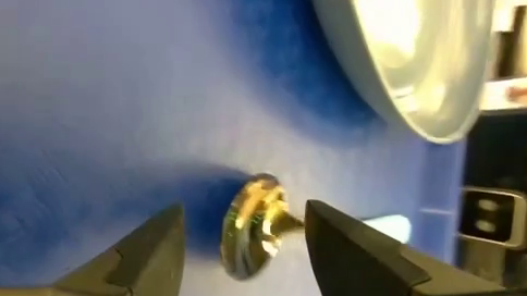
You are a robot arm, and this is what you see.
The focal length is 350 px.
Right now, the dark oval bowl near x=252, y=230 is 2.3 centimeters from the gripper tips.
